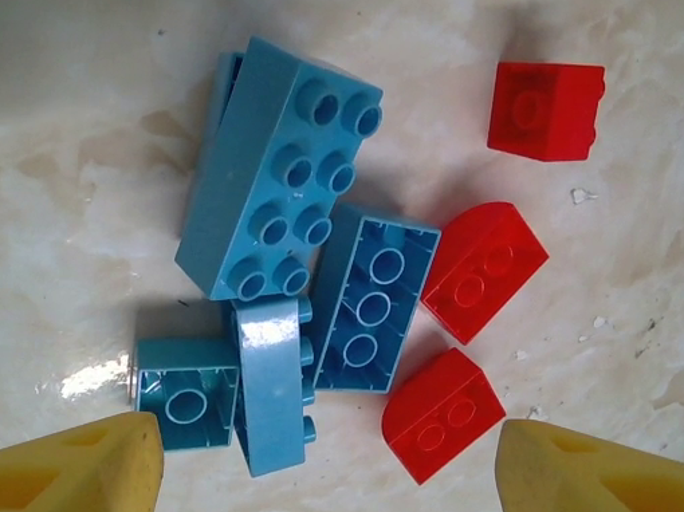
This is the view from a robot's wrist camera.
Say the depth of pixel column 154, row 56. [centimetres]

15.0

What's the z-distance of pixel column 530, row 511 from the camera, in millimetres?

82

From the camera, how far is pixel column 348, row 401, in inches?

8.7

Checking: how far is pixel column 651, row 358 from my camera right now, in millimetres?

295

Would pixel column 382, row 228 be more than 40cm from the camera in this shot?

no

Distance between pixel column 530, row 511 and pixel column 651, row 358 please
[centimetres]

25.7

